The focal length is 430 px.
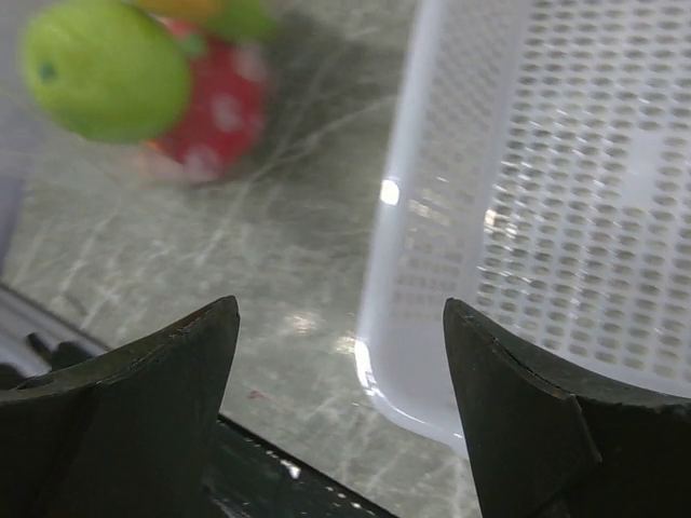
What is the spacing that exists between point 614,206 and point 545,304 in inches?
3.11

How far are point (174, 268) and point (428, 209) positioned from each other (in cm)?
28.9

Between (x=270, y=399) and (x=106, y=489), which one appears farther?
(x=270, y=399)

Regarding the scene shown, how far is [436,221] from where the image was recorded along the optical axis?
25.5 cm

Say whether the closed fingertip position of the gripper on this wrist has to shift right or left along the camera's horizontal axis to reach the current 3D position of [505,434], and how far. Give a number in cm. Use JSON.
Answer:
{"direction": "right", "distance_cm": 3.8}

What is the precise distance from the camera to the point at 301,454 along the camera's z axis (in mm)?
353

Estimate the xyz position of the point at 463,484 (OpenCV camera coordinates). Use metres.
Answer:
(0.079, 0.163, 0.301)

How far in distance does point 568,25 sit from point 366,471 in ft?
1.195

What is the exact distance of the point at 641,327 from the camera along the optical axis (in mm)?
267

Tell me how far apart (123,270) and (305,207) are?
0.227 meters

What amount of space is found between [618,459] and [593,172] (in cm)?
27.8

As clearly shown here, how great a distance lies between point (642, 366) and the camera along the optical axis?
266 millimetres

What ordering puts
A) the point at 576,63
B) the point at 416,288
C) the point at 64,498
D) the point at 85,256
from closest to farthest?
the point at 64,498, the point at 416,288, the point at 576,63, the point at 85,256

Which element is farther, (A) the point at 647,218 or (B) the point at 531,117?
(B) the point at 531,117

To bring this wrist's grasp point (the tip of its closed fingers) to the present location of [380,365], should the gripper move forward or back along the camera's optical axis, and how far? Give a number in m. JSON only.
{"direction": "forward", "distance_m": 0.075}

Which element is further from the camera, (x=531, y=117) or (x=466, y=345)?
(x=531, y=117)

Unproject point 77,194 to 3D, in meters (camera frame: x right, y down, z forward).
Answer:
(-0.325, -0.073, 0.494)

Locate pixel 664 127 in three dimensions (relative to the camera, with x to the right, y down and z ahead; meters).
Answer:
(0.202, -0.084, 0.272)

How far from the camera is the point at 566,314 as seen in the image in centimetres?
28.5

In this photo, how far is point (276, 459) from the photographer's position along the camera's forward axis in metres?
0.360

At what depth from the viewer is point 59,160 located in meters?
0.513

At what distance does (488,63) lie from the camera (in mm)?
287

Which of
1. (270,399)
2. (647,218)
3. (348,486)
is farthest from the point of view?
(270,399)

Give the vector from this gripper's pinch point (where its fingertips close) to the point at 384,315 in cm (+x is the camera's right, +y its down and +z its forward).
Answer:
(2.2, 1.3, 7.7)

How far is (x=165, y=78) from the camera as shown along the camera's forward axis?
0.238m

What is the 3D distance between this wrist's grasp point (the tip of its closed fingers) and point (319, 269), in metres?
0.214
